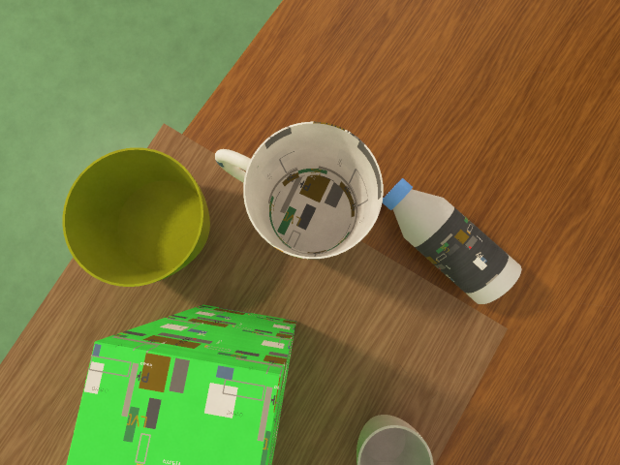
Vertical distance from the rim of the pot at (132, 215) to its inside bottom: 58 mm
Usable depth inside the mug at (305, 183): 105 mm
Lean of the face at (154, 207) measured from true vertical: 90°
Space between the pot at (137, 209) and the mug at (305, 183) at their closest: 24 mm
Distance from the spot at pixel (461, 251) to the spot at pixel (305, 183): 159 mm
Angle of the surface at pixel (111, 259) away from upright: 13°
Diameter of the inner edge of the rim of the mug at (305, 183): 95 mm
